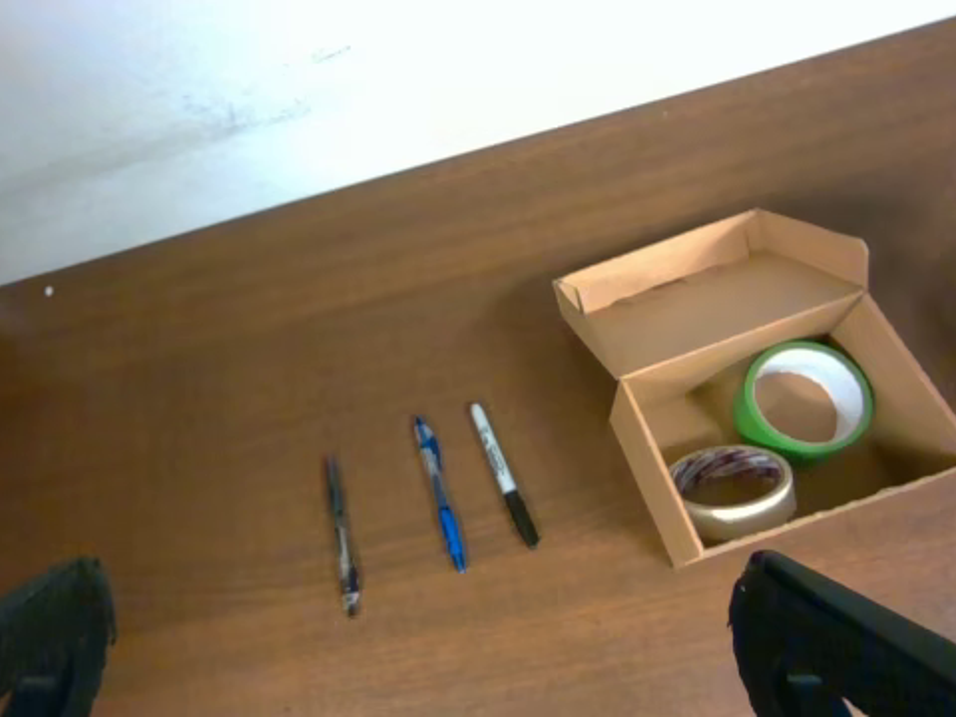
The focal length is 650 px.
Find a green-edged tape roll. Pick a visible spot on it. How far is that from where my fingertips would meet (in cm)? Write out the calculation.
Where the fingertips would meet: at (425, 587), depth ≈ 9.5 cm
Green-edged tape roll: at (809, 359), depth ≈ 51.8 cm
Forward = object depth − fingertip depth = 51.8 − 9.5 = 42.3 cm
Right of the fingertips ≈ 30.5 cm
Down from the fingertips ≈ -3.3 cm
Straight-line distance = √(forward² + right² + down²) = √(42.3² + 30.5² + (-3.3)²) = 52.3 cm
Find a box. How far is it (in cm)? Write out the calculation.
Location: (745, 285)
Opposite edges: (702, 227), (828, 513)
Span in pixels = √((828 − 702)² + (513 − 227)²) = 313 px
Actual span ≈ 26.2 cm
Depth = focal length × actual span ÷ span in pixels = 650 × 26.2 ÷ 313 = 54.4 cm
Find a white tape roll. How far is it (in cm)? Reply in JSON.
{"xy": [729, 461], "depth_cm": 51.7}
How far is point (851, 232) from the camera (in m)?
0.59
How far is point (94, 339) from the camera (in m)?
0.72
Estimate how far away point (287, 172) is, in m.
0.69
